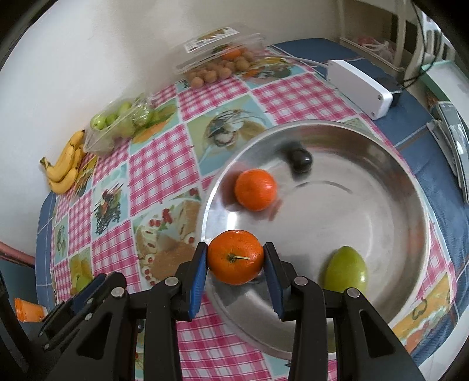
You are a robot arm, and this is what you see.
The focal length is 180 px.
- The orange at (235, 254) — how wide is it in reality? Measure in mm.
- Just about 35 millimeters.
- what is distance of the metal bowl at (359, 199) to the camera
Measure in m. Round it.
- I'd say 0.16 meters.
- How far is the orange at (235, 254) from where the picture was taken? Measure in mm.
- 103 millimeters or so.
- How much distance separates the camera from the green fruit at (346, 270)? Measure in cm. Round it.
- It's 11 centimeters away.
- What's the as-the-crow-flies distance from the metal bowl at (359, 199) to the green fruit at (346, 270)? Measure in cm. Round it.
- About 8 centimeters.
